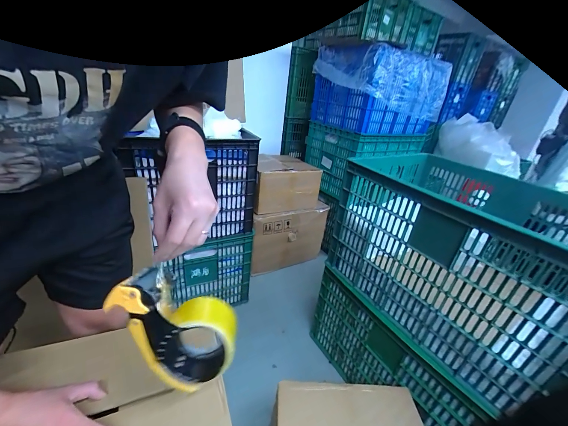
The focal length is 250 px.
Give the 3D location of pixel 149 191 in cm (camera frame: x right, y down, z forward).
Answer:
(-43.6, -6.9, 82.6)

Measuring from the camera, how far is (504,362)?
535mm

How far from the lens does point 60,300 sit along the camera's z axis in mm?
506

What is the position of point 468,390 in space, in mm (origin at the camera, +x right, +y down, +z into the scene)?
(434, 417, 598)

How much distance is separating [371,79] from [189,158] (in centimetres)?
111.1

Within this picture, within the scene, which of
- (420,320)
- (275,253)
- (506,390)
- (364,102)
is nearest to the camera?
(506,390)

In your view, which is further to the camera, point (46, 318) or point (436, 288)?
point (46, 318)

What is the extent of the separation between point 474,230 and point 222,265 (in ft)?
2.959

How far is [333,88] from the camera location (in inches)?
54.38

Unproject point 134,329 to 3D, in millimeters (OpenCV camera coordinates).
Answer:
(-182, 142, 310)

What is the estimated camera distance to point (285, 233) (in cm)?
140.2

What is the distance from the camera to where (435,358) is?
666mm

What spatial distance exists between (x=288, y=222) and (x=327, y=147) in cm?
51.9

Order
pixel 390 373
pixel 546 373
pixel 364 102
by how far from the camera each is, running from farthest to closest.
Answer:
pixel 364 102 > pixel 390 373 > pixel 546 373

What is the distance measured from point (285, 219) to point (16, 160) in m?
1.136

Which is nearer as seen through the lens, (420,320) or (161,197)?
(161,197)

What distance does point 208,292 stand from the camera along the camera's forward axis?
112.1cm

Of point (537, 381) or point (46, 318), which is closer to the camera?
point (537, 381)

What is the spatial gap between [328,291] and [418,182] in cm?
55.4

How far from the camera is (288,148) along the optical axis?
69.21 inches

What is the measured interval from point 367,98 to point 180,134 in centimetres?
109.8

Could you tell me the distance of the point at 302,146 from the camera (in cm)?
174.4

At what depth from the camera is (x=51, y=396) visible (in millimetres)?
352
